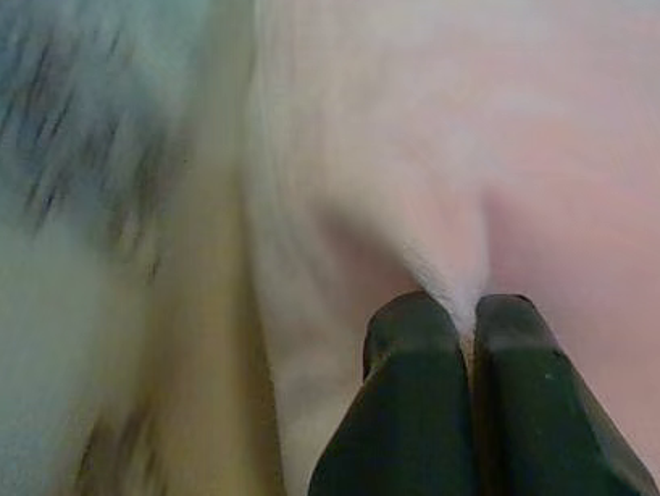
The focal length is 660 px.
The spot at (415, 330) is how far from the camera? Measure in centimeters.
About 8.1 centimetres
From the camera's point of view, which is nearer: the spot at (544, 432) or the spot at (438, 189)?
The spot at (544, 432)
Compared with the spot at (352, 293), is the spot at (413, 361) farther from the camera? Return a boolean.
False
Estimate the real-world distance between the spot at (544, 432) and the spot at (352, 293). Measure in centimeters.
About 5.3 centimetres
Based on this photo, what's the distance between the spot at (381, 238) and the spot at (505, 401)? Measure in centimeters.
About 4.3 centimetres
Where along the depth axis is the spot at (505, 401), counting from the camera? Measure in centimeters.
About 6.8 centimetres
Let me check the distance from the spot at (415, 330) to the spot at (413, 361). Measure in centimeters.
About 0.7 centimetres
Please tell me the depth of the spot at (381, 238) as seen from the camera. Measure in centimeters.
About 10.6 centimetres
